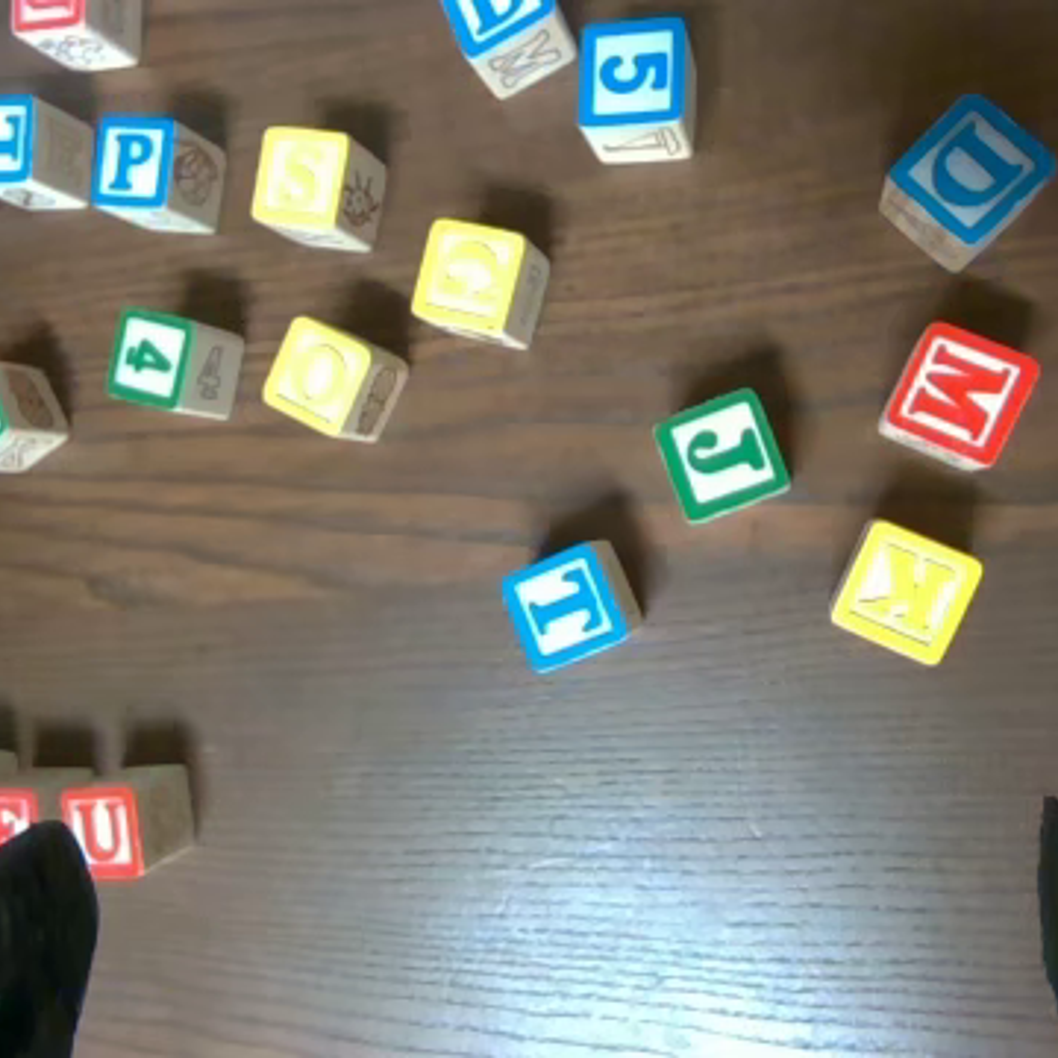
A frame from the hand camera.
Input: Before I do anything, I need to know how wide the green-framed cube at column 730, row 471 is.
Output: 1.2in
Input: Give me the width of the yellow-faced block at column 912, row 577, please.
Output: 1.2in
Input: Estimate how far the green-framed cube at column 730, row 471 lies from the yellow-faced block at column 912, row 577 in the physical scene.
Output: 2.2in
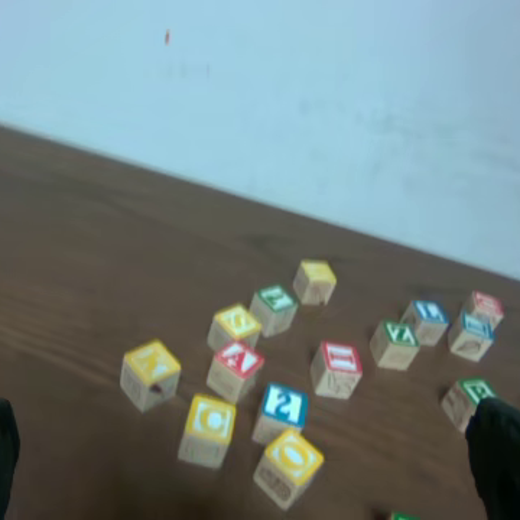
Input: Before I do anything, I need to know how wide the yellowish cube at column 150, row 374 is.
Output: 1.7in
